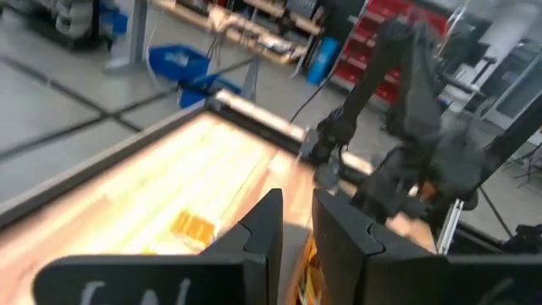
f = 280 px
<question>Roughly how far is pixel (517, 91) from pixel (116, 198) in the actual scene? Report lengths in m.</question>
<answer>Going straight from pixel (517, 91) to pixel (116, 198) covers 5.86 metres.</answer>
<question>Verify: pixel (48, 134) has smaller depth from the camera than pixel (359, 291).</question>
<answer>Nope.</answer>
<question>Pixel (355, 274) vs pixel (517, 91), which is nearer the lens?</question>
<answer>In this photo, of pixel (355, 274) and pixel (517, 91), the one closer to the camera is pixel (355, 274).</answer>
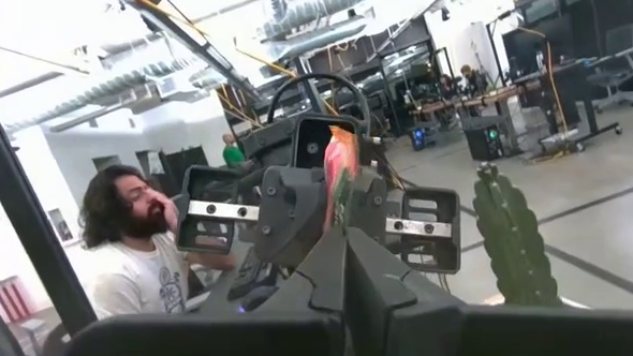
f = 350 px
<question>Roughly how far is pixel (374, 147) from pixel (224, 329) in the actual scene? Report lengths in m.</question>
<answer>Going straight from pixel (374, 147) to pixel (224, 329) covers 0.25 metres.</answer>
<question>Verify: pixel (445, 49) has smaller depth from the camera than pixel (440, 231).</question>
<answer>Nope.</answer>
<question>Pixel (224, 329) vs pixel (503, 36), which is nearer the lens?</question>
<answer>In this photo, of pixel (224, 329) and pixel (503, 36), the one closer to the camera is pixel (224, 329).</answer>
